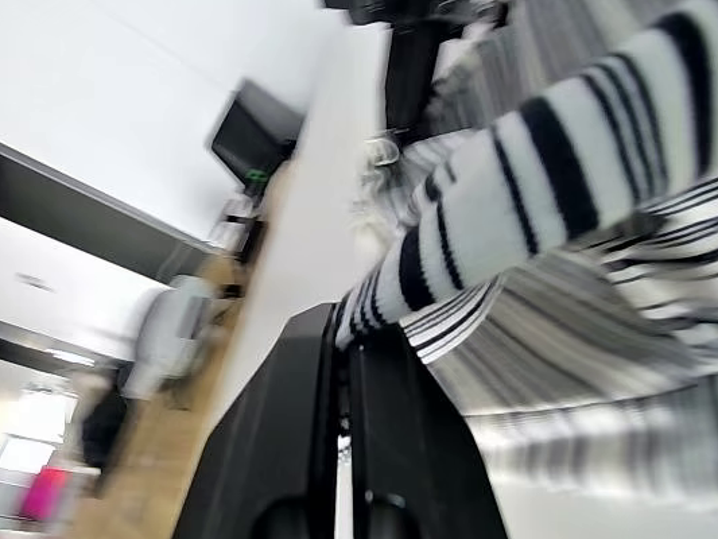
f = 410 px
- Judge whether point [640, 270] lies more than 3 inches away from the camera. Return a boolean.
= true
- Quick one: point [187, 516] nearer the lens than point [462, 8]? Return a boolean.
= true
- If I'm looking through this camera, how far away is point [260, 394]? Use inches. Number only.
= 2.5
